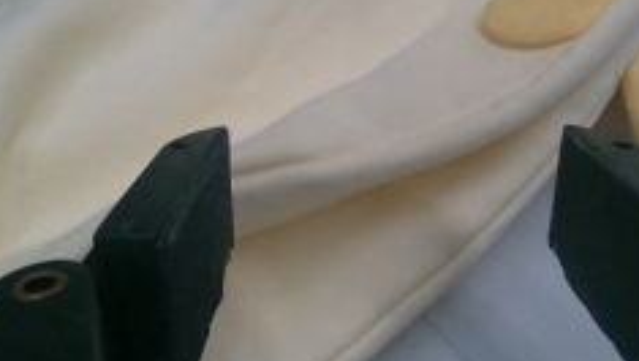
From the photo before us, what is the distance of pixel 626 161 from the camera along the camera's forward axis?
82 mm

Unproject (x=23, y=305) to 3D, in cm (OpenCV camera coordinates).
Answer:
(-3.1, 1.3, 6.4)

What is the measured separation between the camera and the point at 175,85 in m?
0.163

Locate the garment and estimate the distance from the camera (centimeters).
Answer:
(172,55), 16.5 centimeters

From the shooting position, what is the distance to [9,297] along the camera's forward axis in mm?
65

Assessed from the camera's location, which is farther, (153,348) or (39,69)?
(39,69)

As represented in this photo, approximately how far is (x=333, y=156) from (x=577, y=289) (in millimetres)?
56

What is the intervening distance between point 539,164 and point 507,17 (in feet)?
0.128

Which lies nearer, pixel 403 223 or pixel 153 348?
pixel 153 348

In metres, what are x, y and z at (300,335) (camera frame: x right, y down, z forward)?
(-0.004, 0.037, 0.145)

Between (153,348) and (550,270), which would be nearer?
(153,348)

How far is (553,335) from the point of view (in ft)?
0.469

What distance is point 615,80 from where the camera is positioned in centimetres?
14.7

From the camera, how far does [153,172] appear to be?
0.083 meters

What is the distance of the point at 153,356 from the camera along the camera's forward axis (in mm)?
72

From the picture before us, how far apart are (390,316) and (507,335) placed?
1.13 inches

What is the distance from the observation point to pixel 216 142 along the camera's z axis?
9.3cm

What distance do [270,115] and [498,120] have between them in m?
0.063
